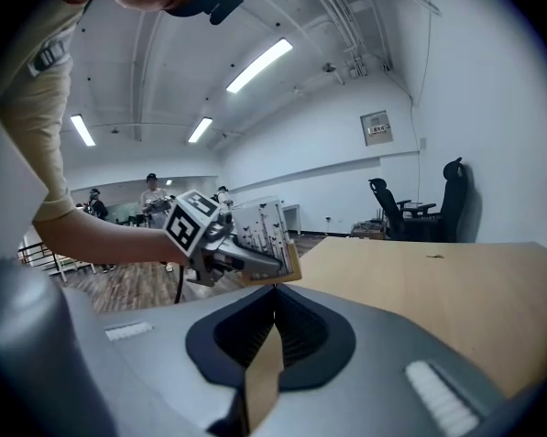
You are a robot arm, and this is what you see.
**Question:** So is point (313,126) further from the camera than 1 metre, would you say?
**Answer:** Yep.

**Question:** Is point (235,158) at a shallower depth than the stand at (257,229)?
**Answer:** Nope.

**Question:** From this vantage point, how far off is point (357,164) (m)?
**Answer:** Point (357,164) sits about 2.069 metres away.

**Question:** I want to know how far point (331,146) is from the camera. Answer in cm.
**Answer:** It's about 222.6 centimetres away.

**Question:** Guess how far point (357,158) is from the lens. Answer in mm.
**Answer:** Its depth is about 1980 millimetres.

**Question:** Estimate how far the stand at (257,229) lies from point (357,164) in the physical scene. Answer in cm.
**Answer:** approx 255.1 centimetres

